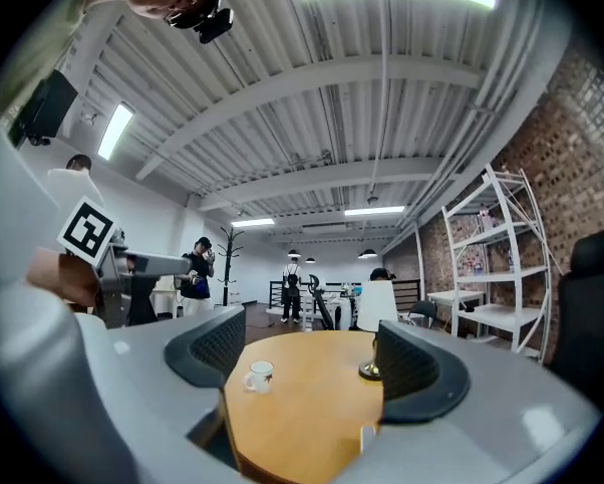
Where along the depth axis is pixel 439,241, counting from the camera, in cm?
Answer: I'd estimate 237 cm.
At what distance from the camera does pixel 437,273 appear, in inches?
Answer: Roughly 96 in from the viewpoint.
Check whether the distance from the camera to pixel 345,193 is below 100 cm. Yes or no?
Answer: No
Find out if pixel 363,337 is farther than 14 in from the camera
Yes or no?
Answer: Yes
